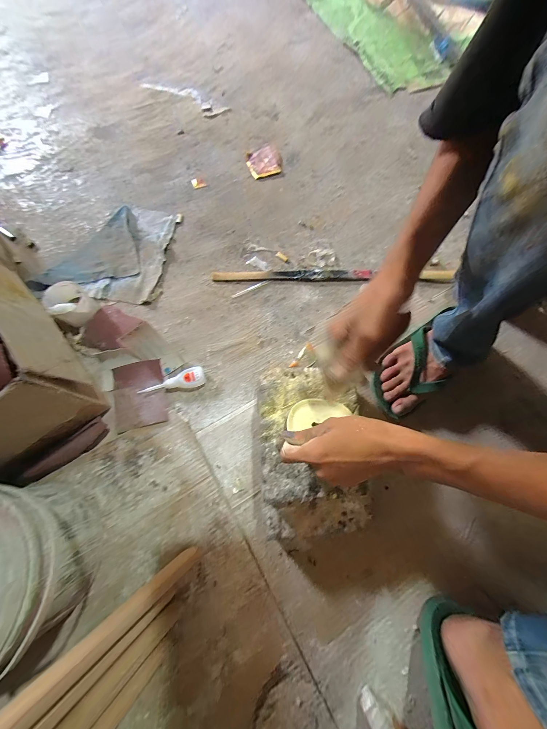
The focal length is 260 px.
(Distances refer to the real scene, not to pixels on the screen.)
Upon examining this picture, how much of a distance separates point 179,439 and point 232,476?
103mm

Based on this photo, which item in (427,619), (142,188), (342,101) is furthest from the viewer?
(342,101)

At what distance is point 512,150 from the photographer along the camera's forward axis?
16.4 cm

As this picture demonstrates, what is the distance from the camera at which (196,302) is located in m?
0.503

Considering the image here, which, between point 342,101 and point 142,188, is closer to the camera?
point 142,188

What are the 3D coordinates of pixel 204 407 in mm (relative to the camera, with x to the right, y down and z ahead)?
(-118, 74, 440)

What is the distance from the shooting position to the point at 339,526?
0.336 metres

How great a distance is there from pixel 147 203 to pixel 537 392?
0.879 metres

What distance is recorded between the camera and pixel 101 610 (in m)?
0.335

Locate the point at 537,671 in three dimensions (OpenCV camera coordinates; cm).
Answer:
(25.7, 29.9, 24.9)

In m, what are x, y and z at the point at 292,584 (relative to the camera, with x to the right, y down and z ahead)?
(0.027, 0.309, 0.358)

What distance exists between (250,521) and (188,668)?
0.572 feet

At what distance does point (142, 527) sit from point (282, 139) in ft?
2.948

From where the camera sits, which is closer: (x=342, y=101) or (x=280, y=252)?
(x=280, y=252)

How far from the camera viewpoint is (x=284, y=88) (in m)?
0.753

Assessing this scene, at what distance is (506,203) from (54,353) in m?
0.495

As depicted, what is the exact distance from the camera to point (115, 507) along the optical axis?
0.374 metres

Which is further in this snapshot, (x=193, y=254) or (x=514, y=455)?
(x=193, y=254)

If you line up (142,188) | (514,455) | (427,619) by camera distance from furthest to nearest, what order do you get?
(142,188) → (427,619) → (514,455)

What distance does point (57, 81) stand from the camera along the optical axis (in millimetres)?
720

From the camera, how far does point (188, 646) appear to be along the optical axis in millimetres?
328

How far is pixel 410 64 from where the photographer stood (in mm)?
809

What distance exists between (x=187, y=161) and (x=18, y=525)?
764 mm
